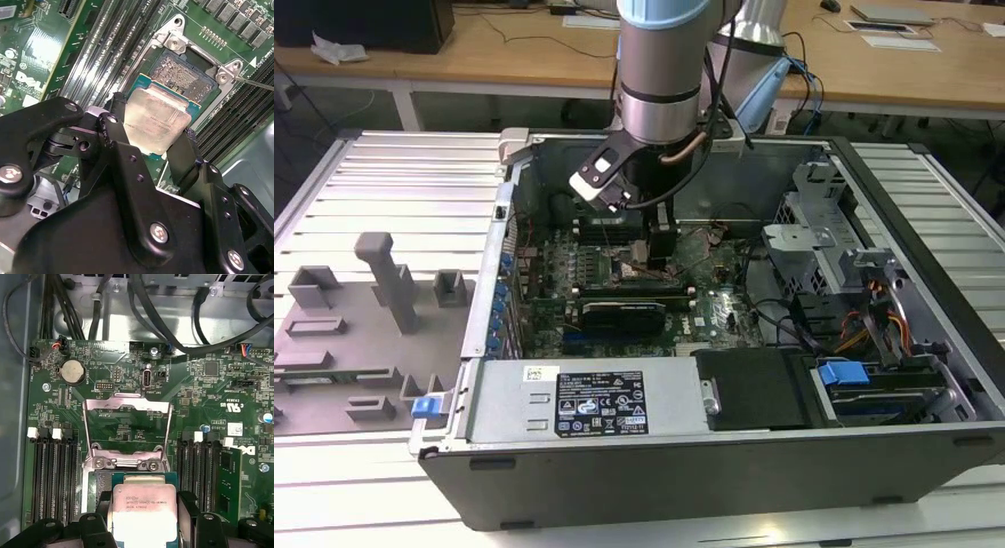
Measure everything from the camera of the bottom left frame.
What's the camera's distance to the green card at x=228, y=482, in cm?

17.7 cm

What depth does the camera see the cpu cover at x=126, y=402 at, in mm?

198 mm

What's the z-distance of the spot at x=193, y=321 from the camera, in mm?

219 mm

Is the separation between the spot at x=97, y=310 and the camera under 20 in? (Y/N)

Y

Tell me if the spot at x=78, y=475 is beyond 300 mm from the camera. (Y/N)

N

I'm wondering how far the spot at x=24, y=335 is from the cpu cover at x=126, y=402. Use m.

0.107 m

